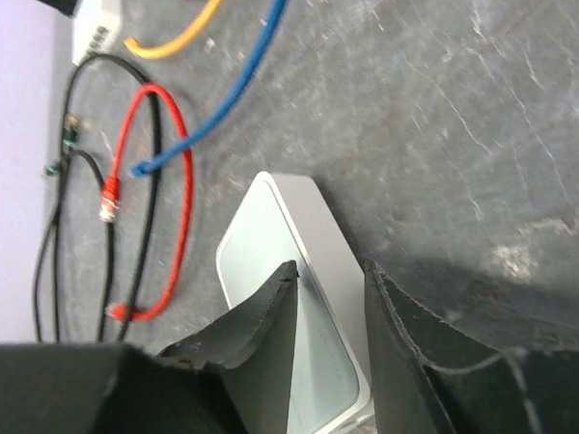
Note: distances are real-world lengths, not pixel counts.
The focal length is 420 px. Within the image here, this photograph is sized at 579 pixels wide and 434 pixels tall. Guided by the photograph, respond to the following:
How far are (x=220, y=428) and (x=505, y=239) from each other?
0.335 ft

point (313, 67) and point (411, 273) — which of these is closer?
point (411, 273)

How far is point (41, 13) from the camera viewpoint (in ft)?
2.687

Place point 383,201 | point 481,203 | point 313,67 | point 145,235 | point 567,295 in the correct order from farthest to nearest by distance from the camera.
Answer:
point 145,235 > point 313,67 > point 383,201 > point 481,203 > point 567,295

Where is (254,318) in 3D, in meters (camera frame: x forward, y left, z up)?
(0.093, 0.007, -0.022)

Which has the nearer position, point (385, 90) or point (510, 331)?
point (510, 331)

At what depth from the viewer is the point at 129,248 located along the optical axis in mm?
394

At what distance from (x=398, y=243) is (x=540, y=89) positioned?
0.070m

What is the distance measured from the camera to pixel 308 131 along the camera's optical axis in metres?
0.202

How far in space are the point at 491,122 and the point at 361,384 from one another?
3.62 inches

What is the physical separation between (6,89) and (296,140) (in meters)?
0.781

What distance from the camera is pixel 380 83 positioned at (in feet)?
0.548

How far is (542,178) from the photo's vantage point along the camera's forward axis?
11.5 centimetres

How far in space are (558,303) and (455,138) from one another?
6.2 centimetres

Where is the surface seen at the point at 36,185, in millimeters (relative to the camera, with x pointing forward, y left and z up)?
(800, 453, 56)

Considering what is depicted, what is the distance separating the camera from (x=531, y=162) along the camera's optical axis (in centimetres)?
11.7

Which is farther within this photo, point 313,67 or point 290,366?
point 313,67

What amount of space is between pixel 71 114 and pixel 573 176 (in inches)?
24.45

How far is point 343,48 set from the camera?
0.186 m

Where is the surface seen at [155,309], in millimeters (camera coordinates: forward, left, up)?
(323, 99, -69)

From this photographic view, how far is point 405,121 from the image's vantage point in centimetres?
15.6

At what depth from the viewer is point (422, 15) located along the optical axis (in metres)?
0.153

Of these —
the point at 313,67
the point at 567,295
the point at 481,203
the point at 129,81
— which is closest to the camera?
the point at 567,295
